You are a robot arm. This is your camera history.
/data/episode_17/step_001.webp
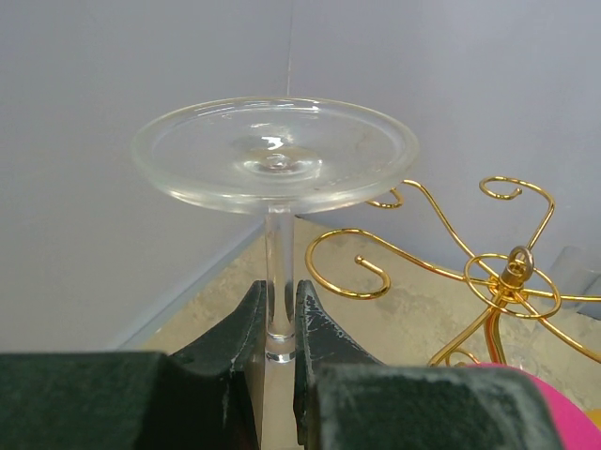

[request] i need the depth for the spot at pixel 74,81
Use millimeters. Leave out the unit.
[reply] 369
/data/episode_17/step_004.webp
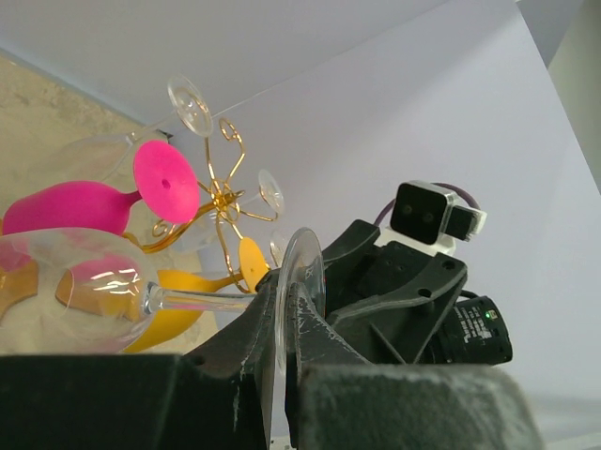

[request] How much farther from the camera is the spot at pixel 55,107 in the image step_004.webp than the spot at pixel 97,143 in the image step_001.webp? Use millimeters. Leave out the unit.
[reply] 246
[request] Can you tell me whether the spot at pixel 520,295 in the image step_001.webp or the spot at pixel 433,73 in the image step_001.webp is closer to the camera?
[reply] spot at pixel 520,295 in the image step_001.webp
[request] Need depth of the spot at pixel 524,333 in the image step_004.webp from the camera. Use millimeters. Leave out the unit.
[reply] 809
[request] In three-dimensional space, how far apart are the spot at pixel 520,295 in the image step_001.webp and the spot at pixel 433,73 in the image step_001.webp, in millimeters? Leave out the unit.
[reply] 522
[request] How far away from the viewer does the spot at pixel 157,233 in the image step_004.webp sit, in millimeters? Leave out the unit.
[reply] 444
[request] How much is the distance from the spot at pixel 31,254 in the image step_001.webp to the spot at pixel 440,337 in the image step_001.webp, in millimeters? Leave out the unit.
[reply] 578
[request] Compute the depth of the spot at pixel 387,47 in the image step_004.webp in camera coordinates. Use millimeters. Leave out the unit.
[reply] 895
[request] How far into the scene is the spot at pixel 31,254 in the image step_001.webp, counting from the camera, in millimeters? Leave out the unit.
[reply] 385
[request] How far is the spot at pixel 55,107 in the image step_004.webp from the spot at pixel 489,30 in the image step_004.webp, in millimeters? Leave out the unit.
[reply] 917
